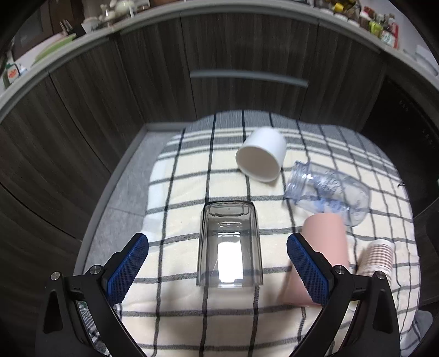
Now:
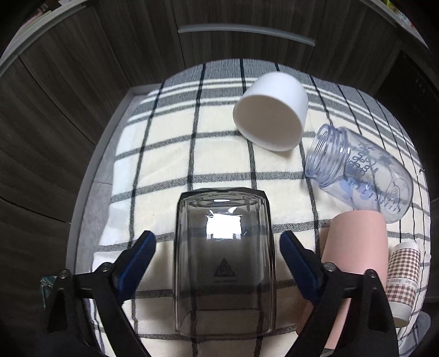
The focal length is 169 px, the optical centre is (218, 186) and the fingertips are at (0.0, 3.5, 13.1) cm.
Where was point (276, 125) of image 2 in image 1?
[263, 164]
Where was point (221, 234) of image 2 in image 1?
[227, 234]
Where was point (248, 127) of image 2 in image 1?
[246, 167]
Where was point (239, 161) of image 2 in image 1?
[240, 189]
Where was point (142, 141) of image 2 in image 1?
[171, 173]
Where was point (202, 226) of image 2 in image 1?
[216, 229]
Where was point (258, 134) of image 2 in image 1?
[252, 171]
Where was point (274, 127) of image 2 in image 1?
[262, 166]
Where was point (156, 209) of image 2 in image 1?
[183, 219]
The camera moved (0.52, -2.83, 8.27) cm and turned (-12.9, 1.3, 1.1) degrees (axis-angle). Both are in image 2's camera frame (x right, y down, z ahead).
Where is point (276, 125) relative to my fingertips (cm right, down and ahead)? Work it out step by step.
Same point in image 1: (263, 164)
Lens distortion: too large to triangulate
Estimated depth ≈ 13.9 cm
Right of the camera ≈ 5.3 cm
Down from the camera ≈ -5.5 cm
From the fingertips = (right, down, depth) - fingertips = (5.3, -5.5, 13.9) - (0.0, 3.5, 13.1) = (5.3, -9.0, 0.8) cm
Between the fingers? no
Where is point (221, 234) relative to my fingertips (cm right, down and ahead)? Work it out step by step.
Same point in image 1: (227, 234)
Lens distortion: small
Without the rotation = (227, 234) rotated by (12.9, -1.3, -1.1) degrees = (223, 195)
Disparity in y = 195 - 234 = -39 px
Pixels from centre = 195 - 186 = 9 px
Depth = (focal length * move down - pixels from centre * move ahead) / disparity = (169 * (-2.83) - 9 * 8.27) / (-39) = (-478.27 - 74.43) / (-39) = -552.7 / (-39) = 14.2 cm
Right of the camera = (x - centre x) * depth / focal length = (221 - 218) * 14.2 / 169 = 0.3 cm
Down from the camera = (y - centre y) * depth / focal length = (234 - 186) * 14.2 / 169 = 4.0 cm
From the fingertips = (right, down, depth) - fingertips = (0.3, 4.0, 14.2) - (0.0, 3.5, 13.1) = (0.3, 0.5, 1.1) cm
Between the fingers? maybe
